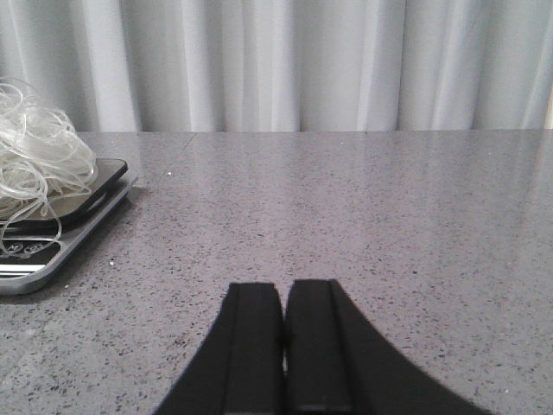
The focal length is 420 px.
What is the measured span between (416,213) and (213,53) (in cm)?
43.5

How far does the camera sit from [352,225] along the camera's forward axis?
0.386 metres

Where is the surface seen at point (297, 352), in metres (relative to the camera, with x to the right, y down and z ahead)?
(0.005, 0.029, 0.081)

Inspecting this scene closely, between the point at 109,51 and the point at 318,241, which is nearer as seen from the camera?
the point at 318,241

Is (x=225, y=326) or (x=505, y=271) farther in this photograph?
(x=505, y=271)

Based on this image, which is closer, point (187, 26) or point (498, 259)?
point (498, 259)

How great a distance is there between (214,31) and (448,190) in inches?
17.02

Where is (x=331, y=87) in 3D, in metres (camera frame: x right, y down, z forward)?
(0.095, -0.182, 0.706)

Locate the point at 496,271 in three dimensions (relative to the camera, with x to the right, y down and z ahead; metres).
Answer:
(0.164, 0.054, 0.317)

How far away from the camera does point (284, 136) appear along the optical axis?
68.4 centimetres

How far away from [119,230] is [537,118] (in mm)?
688

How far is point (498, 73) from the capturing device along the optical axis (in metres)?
0.692

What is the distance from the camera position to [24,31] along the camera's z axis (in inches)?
25.57

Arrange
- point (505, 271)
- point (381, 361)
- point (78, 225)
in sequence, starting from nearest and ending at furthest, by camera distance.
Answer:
point (381, 361) < point (505, 271) < point (78, 225)

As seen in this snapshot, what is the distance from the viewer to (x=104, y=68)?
0.683 meters

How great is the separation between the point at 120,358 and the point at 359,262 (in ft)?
0.592

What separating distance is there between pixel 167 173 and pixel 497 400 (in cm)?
41.2

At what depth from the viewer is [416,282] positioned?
0.303 metres

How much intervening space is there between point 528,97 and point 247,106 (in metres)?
0.463

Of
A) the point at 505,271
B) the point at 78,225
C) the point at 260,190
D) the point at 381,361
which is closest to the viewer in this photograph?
the point at 381,361

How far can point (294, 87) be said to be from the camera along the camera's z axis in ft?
2.277

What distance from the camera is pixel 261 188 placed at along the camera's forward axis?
18.58 inches

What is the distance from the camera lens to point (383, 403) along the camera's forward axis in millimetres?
63
